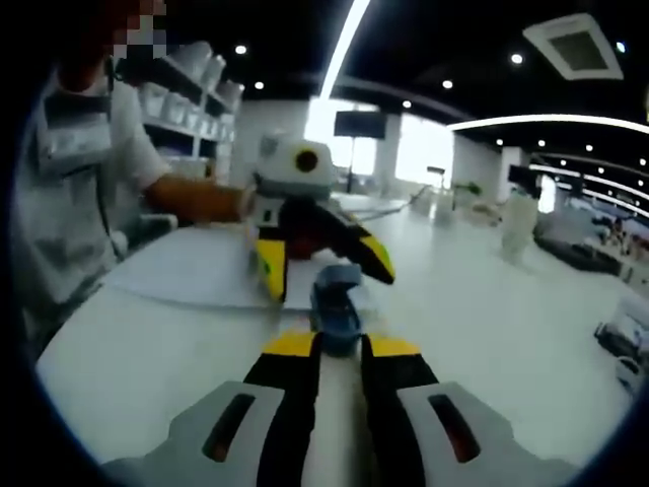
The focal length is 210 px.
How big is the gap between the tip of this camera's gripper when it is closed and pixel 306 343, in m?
0.046

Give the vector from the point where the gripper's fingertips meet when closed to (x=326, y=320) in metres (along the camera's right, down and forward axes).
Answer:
(-0.018, -0.004, -0.001)

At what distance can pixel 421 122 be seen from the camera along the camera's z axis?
4.348 m

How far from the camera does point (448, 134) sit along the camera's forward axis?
14.654 ft

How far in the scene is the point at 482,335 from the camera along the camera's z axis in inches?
5.44

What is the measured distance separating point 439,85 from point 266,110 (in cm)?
364.0

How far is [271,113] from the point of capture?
13.028 feet

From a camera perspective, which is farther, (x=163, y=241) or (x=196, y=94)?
(x=196, y=94)

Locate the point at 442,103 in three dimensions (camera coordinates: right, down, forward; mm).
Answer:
(2281, -2887, 3637)

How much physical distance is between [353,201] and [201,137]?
7.830ft

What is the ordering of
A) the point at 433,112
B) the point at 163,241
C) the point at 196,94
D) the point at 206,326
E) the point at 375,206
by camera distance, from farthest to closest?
the point at 433,112, the point at 196,94, the point at 375,206, the point at 163,241, the point at 206,326

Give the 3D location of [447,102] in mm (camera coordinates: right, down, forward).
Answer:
(2418, -2942, 3623)

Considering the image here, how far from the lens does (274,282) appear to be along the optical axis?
0.465 feet

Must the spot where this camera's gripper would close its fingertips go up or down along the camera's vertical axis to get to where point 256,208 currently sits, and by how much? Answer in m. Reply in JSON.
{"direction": "up", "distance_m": 0.084}

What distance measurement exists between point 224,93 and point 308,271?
157.58 inches

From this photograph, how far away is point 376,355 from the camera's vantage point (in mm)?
81

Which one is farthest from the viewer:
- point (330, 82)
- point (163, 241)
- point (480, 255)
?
point (330, 82)

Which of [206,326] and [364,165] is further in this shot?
[364,165]

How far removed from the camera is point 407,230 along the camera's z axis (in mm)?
463

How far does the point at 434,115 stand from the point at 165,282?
226.20 inches

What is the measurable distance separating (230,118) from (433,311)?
4.142 metres

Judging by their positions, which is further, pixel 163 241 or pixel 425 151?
pixel 425 151

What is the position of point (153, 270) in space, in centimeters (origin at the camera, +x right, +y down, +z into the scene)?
(-20.8, 3.8, 17.6)

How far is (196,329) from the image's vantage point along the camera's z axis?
0.120 meters

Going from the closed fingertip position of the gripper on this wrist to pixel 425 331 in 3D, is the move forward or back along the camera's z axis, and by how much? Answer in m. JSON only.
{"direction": "forward", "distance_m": 0.021}

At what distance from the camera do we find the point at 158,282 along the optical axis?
0.158m

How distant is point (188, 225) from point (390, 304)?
37.3 centimetres
